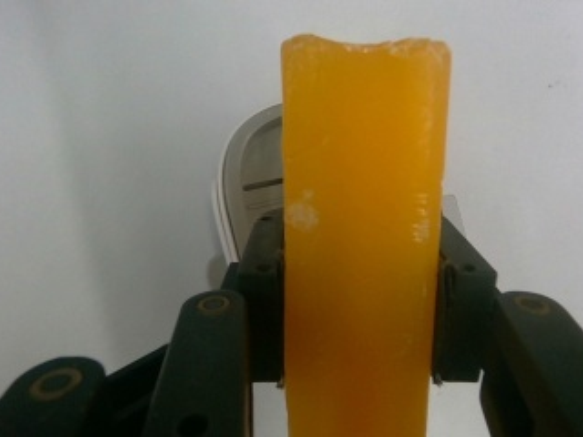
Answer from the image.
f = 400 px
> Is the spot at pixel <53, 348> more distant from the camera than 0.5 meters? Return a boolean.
false
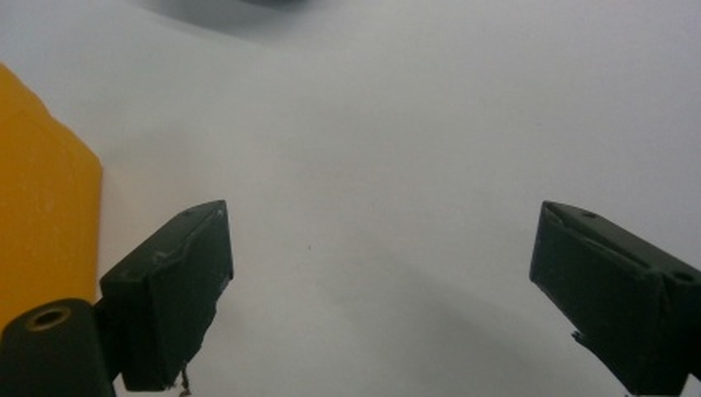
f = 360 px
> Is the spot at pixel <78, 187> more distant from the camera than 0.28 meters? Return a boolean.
false
